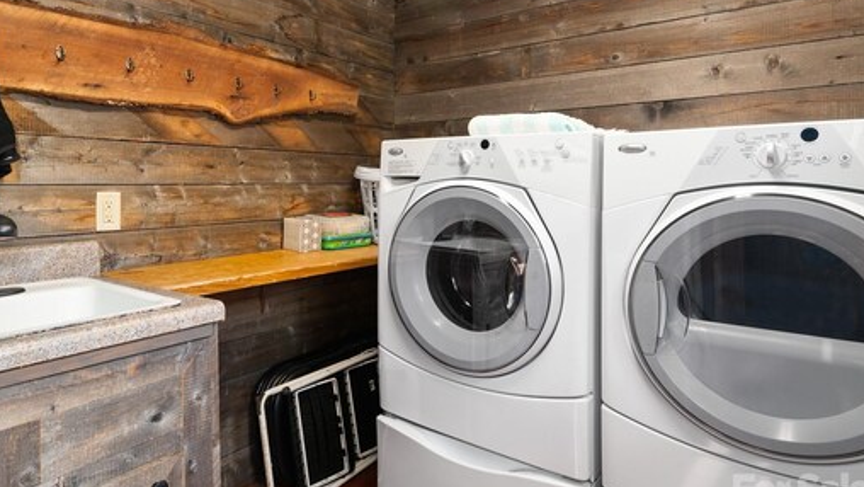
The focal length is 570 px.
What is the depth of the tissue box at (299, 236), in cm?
213.5
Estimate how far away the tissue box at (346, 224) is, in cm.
219.7
